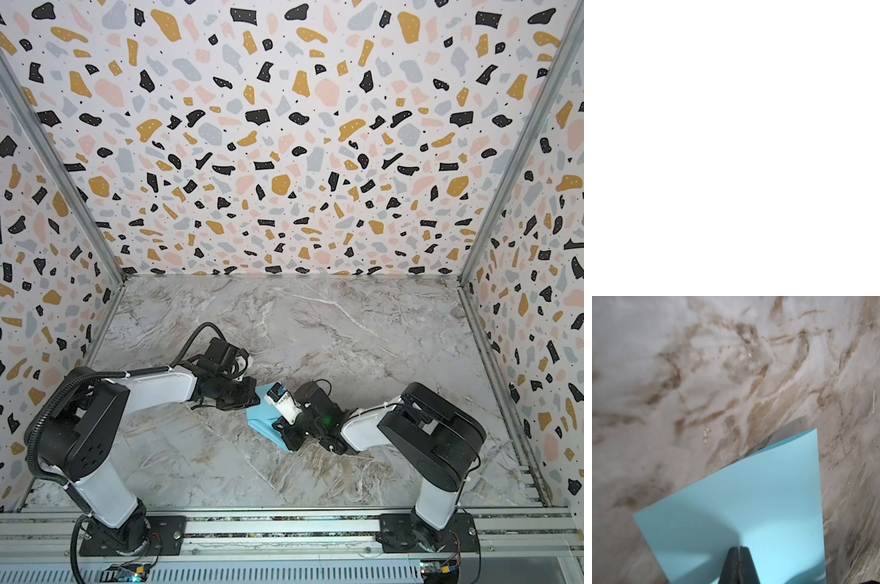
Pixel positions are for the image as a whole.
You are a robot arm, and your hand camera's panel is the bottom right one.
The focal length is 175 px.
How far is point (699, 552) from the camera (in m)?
0.09
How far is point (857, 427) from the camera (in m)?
0.14
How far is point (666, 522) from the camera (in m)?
0.07
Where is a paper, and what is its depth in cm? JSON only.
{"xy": [751, 497], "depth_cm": 9.5}
